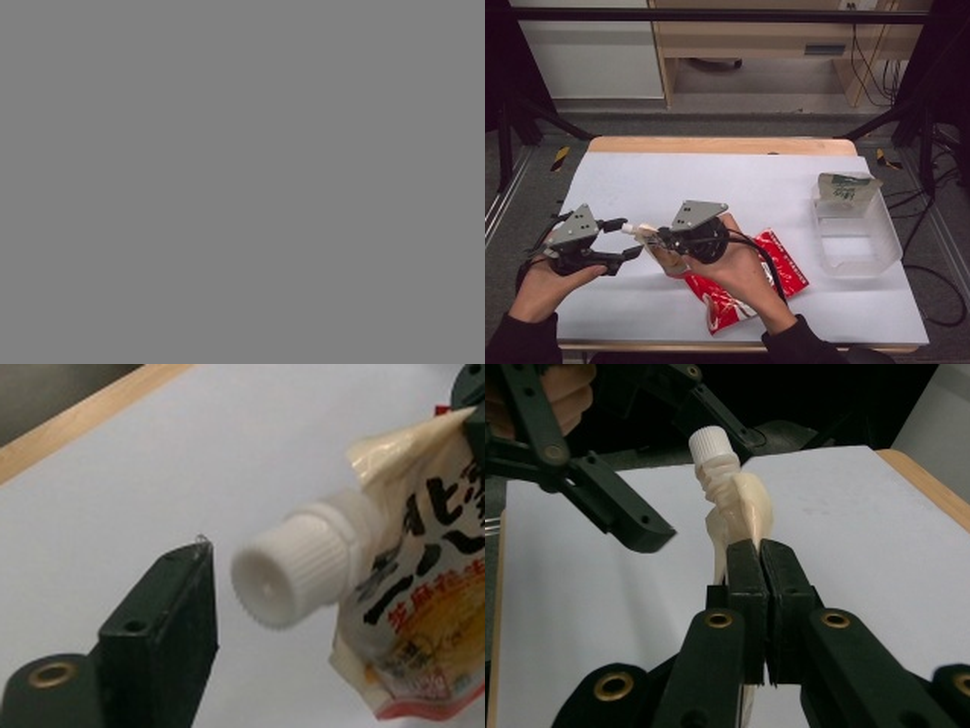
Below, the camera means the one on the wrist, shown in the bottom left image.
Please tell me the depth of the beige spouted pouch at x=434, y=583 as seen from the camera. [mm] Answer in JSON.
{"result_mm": 145}
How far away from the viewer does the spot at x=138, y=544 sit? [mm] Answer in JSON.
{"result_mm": 350}
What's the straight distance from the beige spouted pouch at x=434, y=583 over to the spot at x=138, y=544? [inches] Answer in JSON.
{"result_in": 9.6}
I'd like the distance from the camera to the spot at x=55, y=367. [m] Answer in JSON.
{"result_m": 1.932}
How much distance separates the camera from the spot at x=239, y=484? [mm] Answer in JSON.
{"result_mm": 373}
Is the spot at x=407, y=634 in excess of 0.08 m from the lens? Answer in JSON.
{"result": true}
